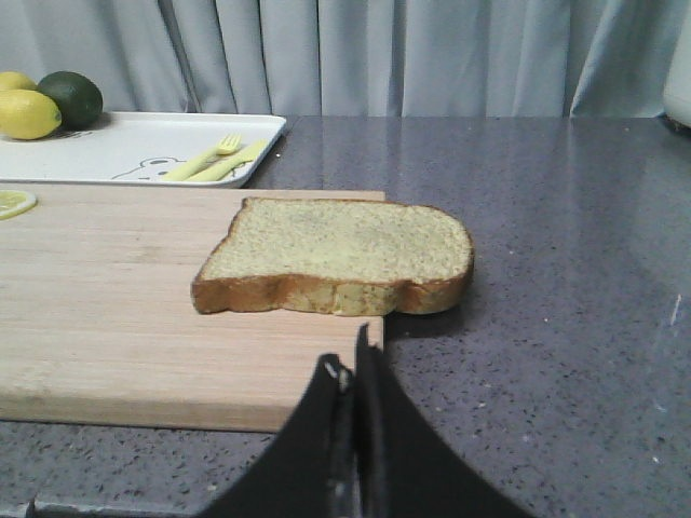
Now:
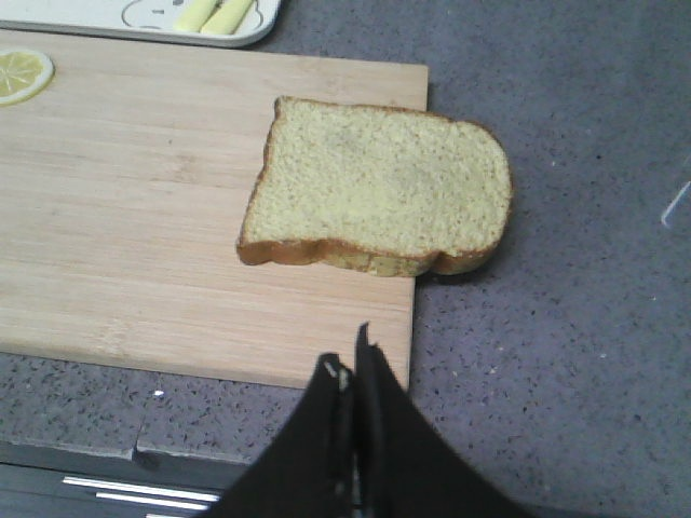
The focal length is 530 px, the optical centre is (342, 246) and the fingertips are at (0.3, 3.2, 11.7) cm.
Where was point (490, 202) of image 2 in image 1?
[451, 250]
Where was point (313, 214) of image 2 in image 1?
[275, 260]
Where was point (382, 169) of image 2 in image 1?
[344, 232]
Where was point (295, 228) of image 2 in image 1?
[255, 269]
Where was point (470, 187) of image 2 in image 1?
[430, 241]
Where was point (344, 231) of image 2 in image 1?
[306, 269]
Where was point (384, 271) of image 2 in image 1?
[350, 307]
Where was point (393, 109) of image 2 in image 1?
[352, 200]
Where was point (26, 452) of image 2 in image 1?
out of view
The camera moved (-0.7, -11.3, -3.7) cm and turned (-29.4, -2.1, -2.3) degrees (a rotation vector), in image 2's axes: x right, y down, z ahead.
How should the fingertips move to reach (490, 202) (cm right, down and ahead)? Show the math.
Match in image 1: (451, 250)
Lens distortion: small
Without the rotation = (451, 250) rotated by (29.4, 2.1, 2.3) degrees = (495, -43)
Disparity in y = -43 − 202 = -245 px
Pixels from centre = -43 − 246 = -289 px
Depth = (focal length × move down − pixels from centre × move ahead) / disparity = (530 × (-11.3) − (-289) × (-3.7)) / (-245) = (-5989 − 1069.3) / (-245) = -7058.3 / (-245) = 28.8 cm
Right of the camera = (x − centre x) × depth / focal length = (490 − 342) × 28.8 / 530 = 8.0 cm
Down from the camera = (y − centre y) × depth / focal length = (202 − 246) × 28.8 / 530 = -2.4 cm
From the fingertips = (right, down, depth) − fingertips = (8.0, -2.4, 28.8) − (0.3, 3.2, 11.7) = (7.7, -5.6, 17.1) cm
Between the fingers? no
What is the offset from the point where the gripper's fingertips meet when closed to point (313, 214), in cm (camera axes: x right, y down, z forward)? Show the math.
Match in image 1: (275, 260)
Lens distortion: small
Without the rotation = (275, 260) rotated by (29.4, 2.1, 2.3) degrees = (293, -37)
Disparity in y = -37 − 214 = -251 px
Pixels from centre = -37 − 246 = -283 px
Depth = (focal length × move down − pixels from centre × move ahead) / disparity = (530 × (-11.3) − (-283) × (-3.7)) / (-251) = (-5989 − 1047.1) / (-251) = -7036.1 / (-251) = 28.0 cm
Right of the camera = (x − centre x) × depth / focal length = (313 − 342) × 28.0 / 530 = -1.5 cm
Down from the camera = (y − centre y) × depth / focal length = (214 − 246) × 28.0 / 530 = -1.7 cm
From the fingertips = (right, down, depth) − fingertips = (-1.5, -1.7, 28.0) − (0.3, 3.2, 11.7) = (-1.8, -4.9, 16.3) cm
Between the fingers? no
